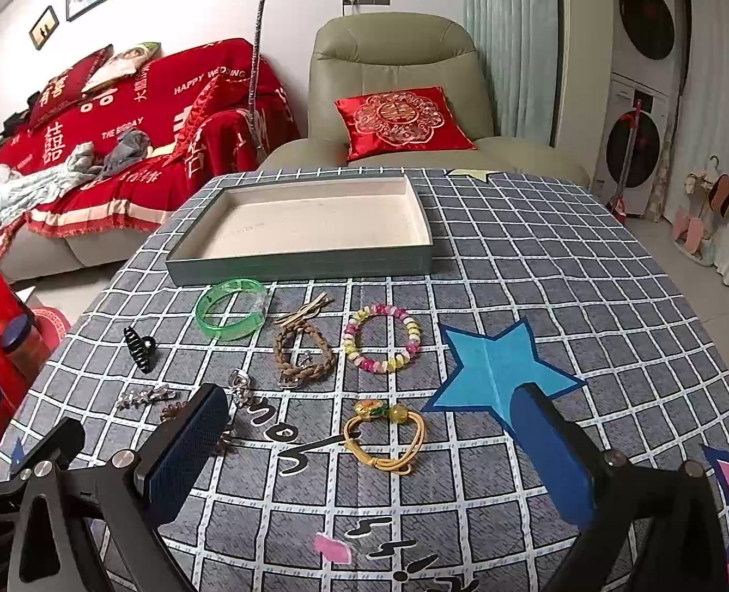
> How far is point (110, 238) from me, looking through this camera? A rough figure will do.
1088 millimeters
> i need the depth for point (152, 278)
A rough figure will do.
373 millimeters
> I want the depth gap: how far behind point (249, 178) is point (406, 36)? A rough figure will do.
505 millimeters
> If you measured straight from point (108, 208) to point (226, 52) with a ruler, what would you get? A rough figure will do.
967 millimeters
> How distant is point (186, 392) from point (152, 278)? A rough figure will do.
212 millimeters
